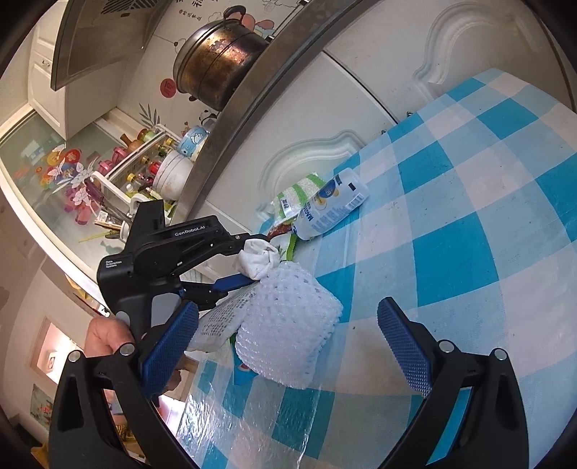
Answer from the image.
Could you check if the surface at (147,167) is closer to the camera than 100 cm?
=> Yep
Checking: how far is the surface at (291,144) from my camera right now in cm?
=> ~35.3 cm
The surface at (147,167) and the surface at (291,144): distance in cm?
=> ~62.7 cm
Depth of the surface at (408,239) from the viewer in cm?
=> ~15.6 cm
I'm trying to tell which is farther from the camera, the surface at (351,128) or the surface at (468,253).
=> The surface at (351,128)
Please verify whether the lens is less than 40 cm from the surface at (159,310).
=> Yep
